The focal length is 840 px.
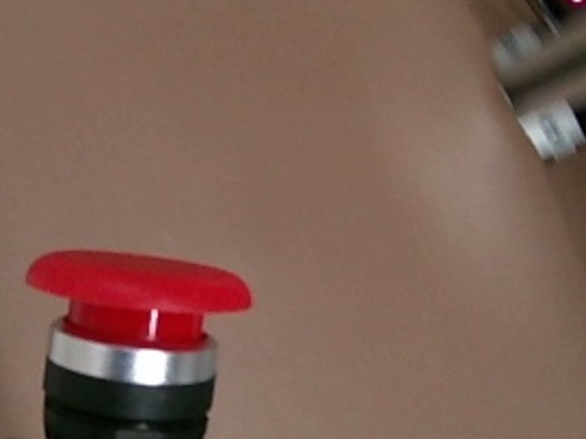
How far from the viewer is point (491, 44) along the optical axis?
550 millimetres

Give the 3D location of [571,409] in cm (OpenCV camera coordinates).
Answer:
(16.3, 11.3, 52.6)

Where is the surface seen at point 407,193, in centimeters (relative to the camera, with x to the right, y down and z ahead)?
(6.6, -1.6, 51.1)

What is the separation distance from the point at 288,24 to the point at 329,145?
0.076m

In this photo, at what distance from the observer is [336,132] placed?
50.1 cm

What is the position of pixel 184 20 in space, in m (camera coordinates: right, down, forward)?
(-0.063, -0.115, 0.479)

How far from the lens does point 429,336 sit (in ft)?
1.650

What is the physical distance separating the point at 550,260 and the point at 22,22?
0.345 meters

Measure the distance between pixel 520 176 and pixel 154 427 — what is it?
44.1 cm

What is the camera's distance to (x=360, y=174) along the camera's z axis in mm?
502

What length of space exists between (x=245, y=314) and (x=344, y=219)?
0.268ft

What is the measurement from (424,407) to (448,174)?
13.9 cm

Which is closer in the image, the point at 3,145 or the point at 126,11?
the point at 3,145

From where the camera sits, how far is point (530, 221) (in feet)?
1.764

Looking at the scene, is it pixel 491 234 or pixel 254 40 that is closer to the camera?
pixel 254 40

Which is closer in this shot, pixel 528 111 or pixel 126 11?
pixel 126 11

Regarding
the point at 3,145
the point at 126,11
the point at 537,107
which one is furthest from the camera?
the point at 537,107

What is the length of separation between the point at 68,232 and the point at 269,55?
157mm

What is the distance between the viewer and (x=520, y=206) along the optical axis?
1.761 ft

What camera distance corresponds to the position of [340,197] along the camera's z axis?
49.6cm

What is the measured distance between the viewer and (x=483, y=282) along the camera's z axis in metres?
0.520

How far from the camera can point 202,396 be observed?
0.455ft

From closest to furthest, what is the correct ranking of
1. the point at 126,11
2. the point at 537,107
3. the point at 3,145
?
the point at 3,145
the point at 126,11
the point at 537,107
